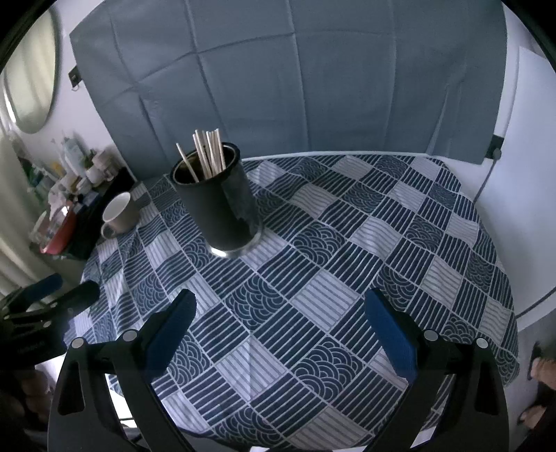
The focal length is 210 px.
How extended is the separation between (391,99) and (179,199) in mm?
570

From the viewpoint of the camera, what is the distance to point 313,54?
1.026 feet

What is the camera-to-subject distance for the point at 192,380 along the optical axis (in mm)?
241

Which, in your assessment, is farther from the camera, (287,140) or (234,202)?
(287,140)

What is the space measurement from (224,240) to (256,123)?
297 mm

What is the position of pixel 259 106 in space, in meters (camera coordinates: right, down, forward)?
(-0.041, -0.283, 0.424)

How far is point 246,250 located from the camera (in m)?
0.371

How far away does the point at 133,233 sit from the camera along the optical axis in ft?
1.482

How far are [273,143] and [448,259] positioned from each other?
47.0 centimetres

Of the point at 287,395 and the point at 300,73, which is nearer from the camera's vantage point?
the point at 287,395

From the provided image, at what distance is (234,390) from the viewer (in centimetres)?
23.0

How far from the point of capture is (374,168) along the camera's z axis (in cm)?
46.4

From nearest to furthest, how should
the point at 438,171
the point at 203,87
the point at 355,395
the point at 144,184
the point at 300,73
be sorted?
the point at 355,395 < the point at 300,73 < the point at 203,87 < the point at 438,171 < the point at 144,184

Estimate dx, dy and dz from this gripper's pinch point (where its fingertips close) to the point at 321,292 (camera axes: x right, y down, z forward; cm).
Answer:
(6.5, 5.5, 17.8)

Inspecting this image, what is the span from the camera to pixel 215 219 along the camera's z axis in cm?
30.3

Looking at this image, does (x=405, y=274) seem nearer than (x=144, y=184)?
Yes

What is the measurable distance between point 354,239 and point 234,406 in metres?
0.327

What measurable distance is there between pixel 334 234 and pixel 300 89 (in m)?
0.314

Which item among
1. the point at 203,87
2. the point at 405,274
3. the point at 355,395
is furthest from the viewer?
the point at 203,87

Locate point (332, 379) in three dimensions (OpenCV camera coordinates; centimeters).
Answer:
(7.3, 19.4, 22.5)

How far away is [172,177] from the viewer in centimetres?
27.3

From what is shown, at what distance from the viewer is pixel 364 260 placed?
12.83 inches

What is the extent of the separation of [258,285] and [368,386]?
0.744ft

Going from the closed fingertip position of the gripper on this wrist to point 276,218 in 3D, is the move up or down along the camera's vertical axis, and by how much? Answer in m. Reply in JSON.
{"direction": "up", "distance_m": 0.061}

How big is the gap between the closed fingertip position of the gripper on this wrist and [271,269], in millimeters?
214

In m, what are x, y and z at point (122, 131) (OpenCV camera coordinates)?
(-0.463, -0.298, 0.463)

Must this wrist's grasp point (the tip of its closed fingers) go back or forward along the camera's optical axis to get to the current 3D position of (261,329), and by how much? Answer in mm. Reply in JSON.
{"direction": "forward", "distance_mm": 155}
